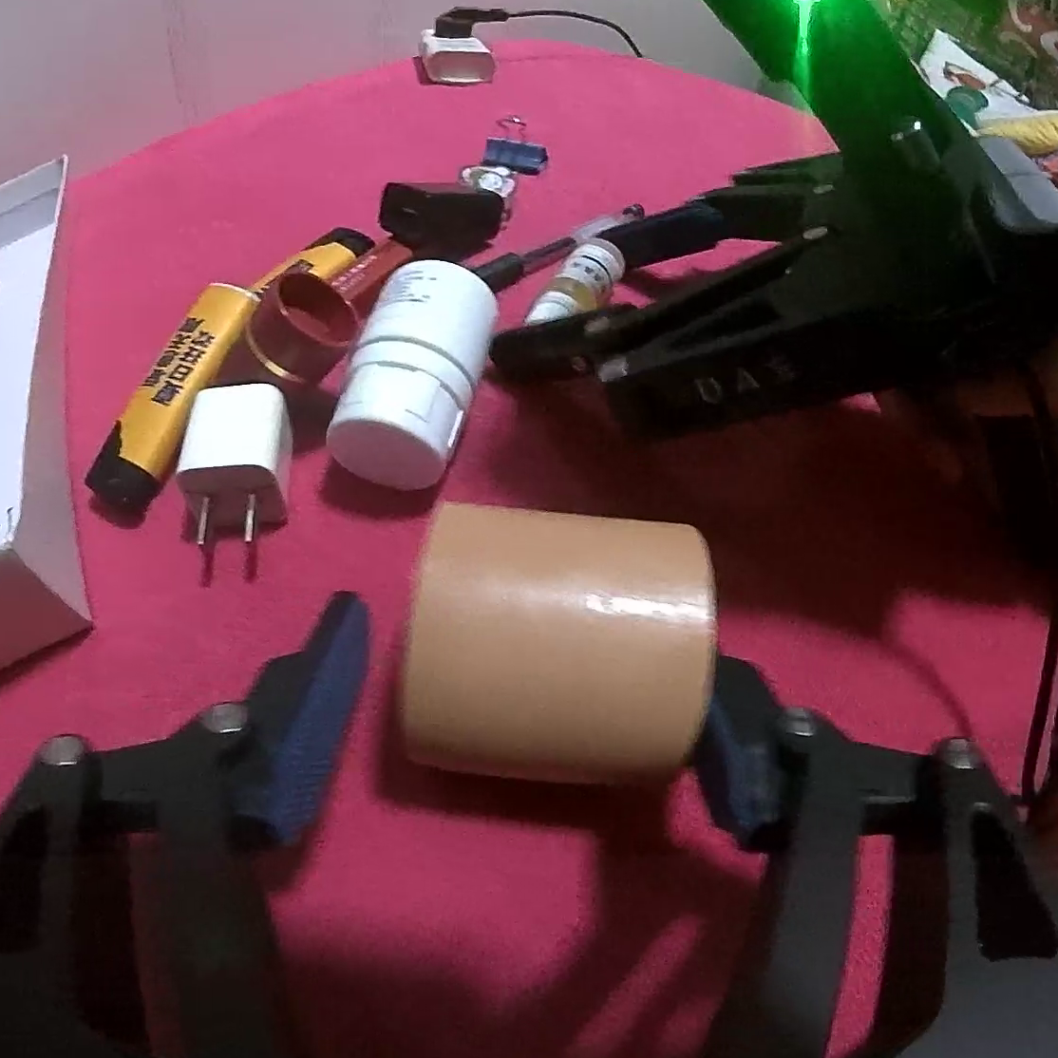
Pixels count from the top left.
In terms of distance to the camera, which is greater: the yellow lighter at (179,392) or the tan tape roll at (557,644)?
yellow lighter
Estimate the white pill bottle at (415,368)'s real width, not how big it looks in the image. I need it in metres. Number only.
0.033
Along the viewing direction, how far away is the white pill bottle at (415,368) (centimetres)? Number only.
14.0
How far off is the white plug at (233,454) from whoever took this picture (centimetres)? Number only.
12.9
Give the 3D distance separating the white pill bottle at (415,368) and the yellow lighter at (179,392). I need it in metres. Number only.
0.075
